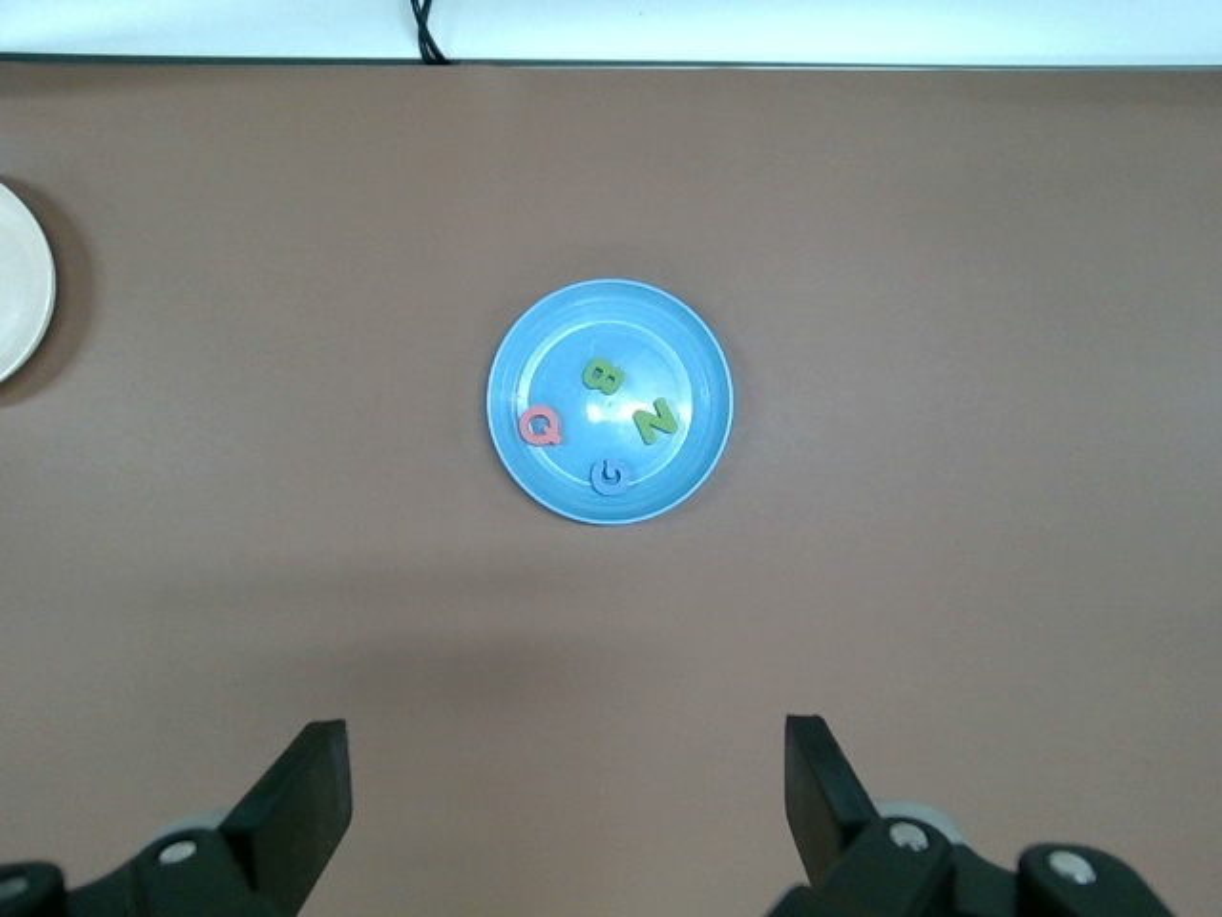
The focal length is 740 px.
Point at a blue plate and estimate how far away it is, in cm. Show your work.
Pixel: (608, 383)
Edges: (487, 402), (732, 402)
Size in the image = 732 - 487 = 245 px
Physical size: about 19.7 cm
Distance = focal length * physical size / size in the image = 740 * 19.7 / 245 = 59.5 cm
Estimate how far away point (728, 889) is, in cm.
60.8
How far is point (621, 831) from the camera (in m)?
0.608
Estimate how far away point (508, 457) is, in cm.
59.7
